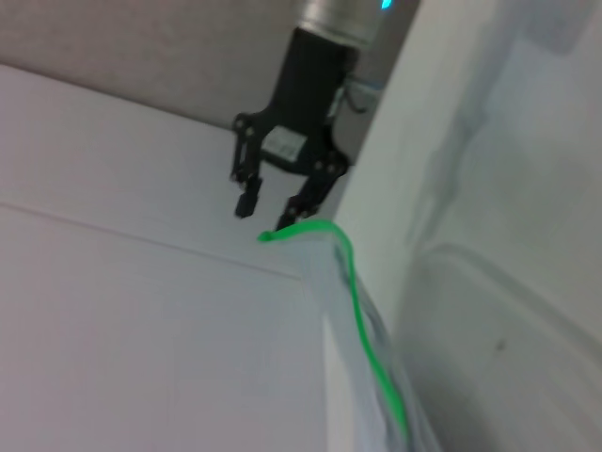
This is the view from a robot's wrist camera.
Question: For the log: distance between point column 150, row 231 and point column 531, row 288 in mm?
Answer: 684 mm

Question: Depth estimate for point column 82, row 294, please. [mm]
Answer: 791 mm

Question: What is the direct line distance between point column 82, row 294 and point column 138, row 127 in mm?
Answer: 447 mm

Question: What is the distance between point column 87, row 96 and point column 307, row 402, measured point to point in mm?
Answer: 754 mm

Question: Order point column 150, row 231 and point column 531, row 304 by distance to the camera: which is closest?
Answer: Point column 531, row 304

Question: For this image, is the camera closer to point column 87, row 96 or not, when compared with point column 531, row 288?
Answer: No

Question: is point column 307, row 402 nearer to camera compared to point column 138, row 127
Answer: Yes

